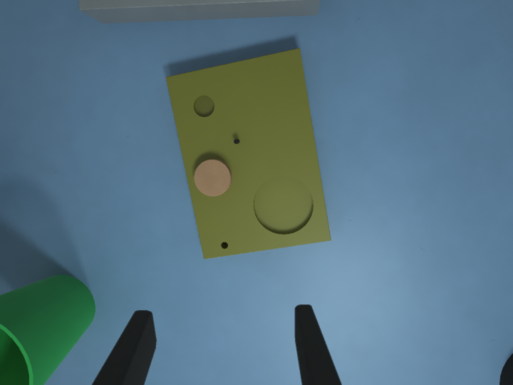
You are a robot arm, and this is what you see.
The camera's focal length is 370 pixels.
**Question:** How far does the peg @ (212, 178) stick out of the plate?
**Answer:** 0.009 metres.

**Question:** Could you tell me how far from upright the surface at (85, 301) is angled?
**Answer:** 7 degrees.

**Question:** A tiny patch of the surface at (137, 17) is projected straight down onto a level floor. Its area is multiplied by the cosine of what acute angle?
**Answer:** 90 degrees.

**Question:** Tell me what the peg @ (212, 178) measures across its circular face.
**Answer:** 0.031 metres.

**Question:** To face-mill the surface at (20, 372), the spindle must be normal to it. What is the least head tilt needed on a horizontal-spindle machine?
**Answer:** 7 degrees.

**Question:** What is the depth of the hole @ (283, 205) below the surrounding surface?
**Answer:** 0.005 metres.

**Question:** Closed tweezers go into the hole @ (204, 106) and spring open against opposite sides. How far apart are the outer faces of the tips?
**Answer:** 0.018 metres.

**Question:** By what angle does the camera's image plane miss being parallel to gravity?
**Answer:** 79 degrees.

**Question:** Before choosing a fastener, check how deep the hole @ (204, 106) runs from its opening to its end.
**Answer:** 0.004 metres.

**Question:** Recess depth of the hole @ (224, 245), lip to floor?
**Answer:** 0.009 metres.

